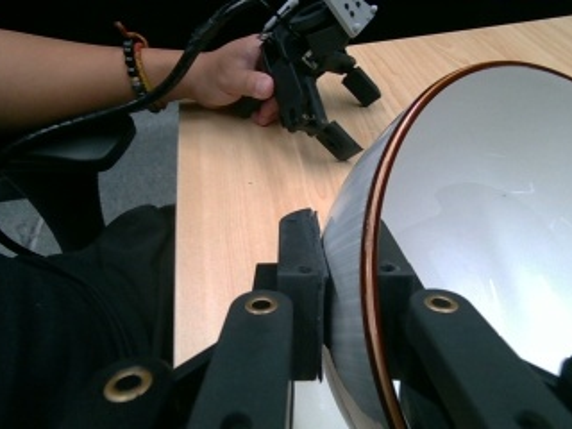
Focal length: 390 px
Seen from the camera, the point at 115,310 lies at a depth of 0.309 meters.
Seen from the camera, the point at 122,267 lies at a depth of 0.344 meters.
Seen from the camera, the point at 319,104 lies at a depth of 0.330 meters.
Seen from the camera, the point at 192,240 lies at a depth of 0.313 meters.
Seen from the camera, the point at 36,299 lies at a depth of 0.280 meters.
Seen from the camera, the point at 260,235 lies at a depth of 0.312 meters.
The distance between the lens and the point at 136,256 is 0.351 meters.
